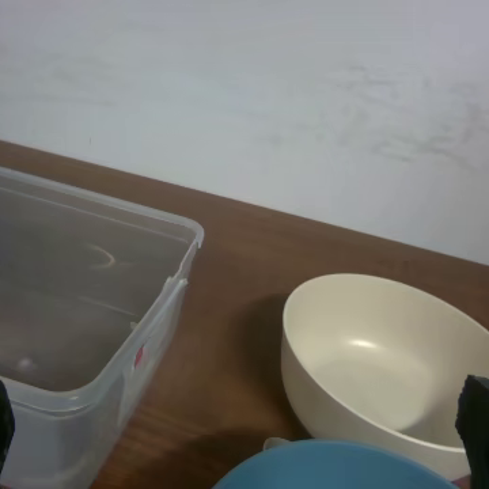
[request] Swinging the camera right or left would put the container near (55, 317) closer to the centre of view. Which is it?
[reply] left
[request] Pushing the container near (55, 317) from its right side in the image, would it travel toward the edge or the middle of the photo?
[reply] the edge
